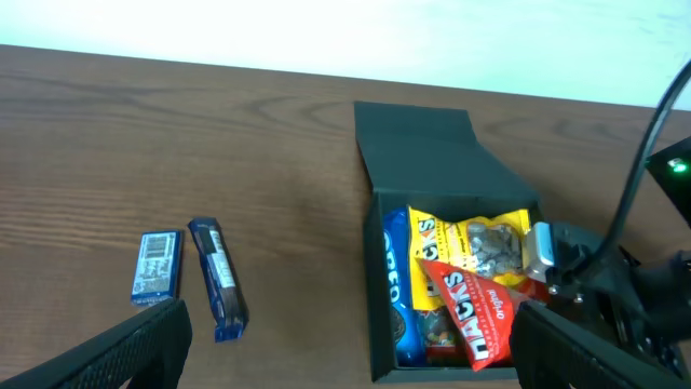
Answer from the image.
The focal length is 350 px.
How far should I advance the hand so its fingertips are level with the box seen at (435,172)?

~343 millimetres

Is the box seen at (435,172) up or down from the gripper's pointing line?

down

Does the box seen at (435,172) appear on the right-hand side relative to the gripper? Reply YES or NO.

YES

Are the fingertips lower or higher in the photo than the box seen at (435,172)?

lower

